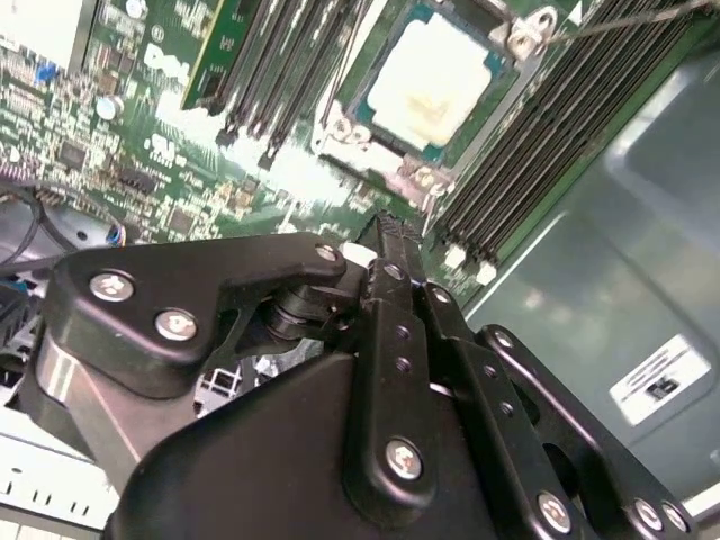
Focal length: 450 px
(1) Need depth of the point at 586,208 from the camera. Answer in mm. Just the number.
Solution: 210
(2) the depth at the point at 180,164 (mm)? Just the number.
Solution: 218
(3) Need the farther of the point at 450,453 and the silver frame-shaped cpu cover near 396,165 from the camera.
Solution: silver frame-shaped cpu cover near 396,165
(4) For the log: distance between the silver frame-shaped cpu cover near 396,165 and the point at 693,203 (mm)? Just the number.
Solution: 119
